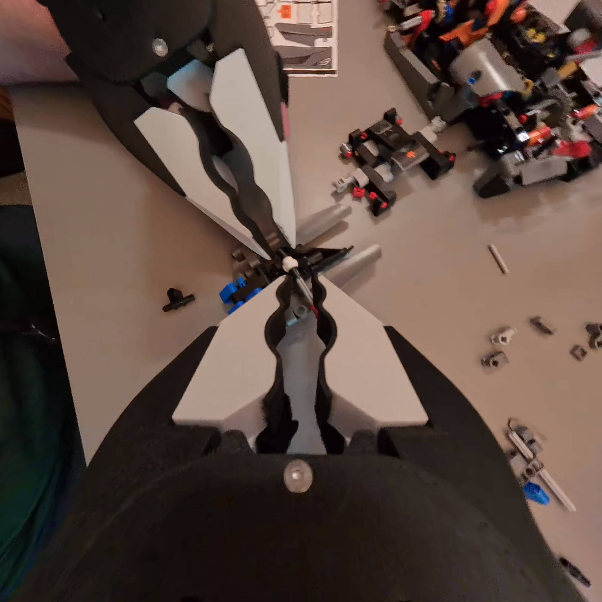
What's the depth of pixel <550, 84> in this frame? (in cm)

Approx. 19 cm

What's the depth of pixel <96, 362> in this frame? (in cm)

Approx. 19 cm

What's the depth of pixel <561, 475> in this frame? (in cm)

Approx. 17 cm

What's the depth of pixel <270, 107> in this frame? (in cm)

Approx. 13 cm

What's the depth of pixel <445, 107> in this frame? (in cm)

Approx. 20 cm

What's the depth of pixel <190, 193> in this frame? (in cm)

Approx. 15 cm

